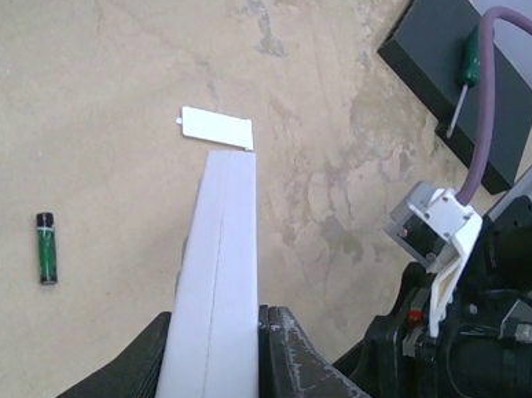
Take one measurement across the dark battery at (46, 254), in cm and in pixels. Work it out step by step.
Actual size ≈ 4.3 cm
Endpoints: (44, 213), (49, 284)
Size in the image = √((49 − 44)² + (284 − 213)²) = 71 px
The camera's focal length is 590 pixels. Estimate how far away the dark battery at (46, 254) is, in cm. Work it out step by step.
Distance from the camera = focal length × actual size / size in the image = 590 × 4.3 / 71 = 35.7 cm
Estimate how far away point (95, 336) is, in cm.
35.8
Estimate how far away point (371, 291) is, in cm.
49.7
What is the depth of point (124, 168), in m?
0.401
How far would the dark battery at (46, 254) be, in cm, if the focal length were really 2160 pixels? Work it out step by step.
Distance from the camera = focal length × actual size / size in the image = 2160 × 4.3 / 71 = 130.8 cm
